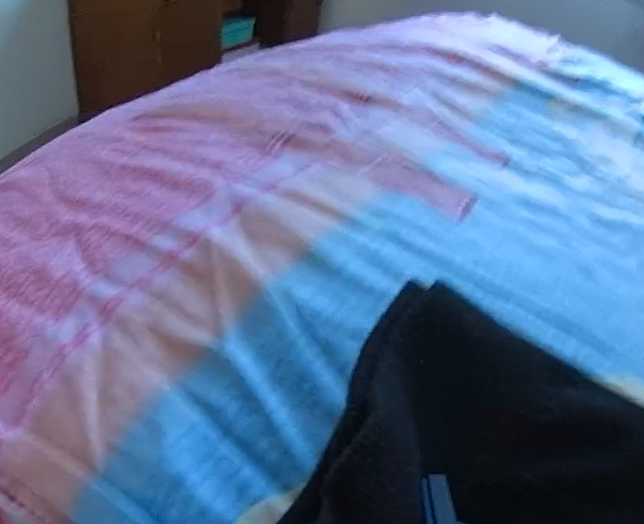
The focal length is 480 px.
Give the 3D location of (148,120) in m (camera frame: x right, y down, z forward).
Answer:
(-0.138, -0.117, 0.347)

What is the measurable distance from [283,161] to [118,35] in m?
1.624

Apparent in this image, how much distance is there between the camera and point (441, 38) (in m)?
0.643

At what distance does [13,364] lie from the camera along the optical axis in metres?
0.162

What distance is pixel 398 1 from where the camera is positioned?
2.068m

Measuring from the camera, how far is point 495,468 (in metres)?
0.122

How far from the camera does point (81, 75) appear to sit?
1.679 meters

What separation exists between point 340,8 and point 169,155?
89.84 inches

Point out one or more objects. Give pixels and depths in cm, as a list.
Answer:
- bed (322,192): 26.7 cm
- brown cabinet (168,23): 143.3 cm
- pants (554,447): 12.7 cm

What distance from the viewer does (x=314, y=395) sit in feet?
0.525

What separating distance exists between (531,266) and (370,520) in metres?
0.202

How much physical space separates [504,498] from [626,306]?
0.579 feet

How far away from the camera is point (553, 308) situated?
0.218 metres

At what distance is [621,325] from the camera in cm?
21.7

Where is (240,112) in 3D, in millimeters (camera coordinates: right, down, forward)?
(-64, -117, 350)

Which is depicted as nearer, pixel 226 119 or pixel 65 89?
pixel 226 119

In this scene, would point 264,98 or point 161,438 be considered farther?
point 264,98

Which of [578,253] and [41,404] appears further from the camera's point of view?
[578,253]
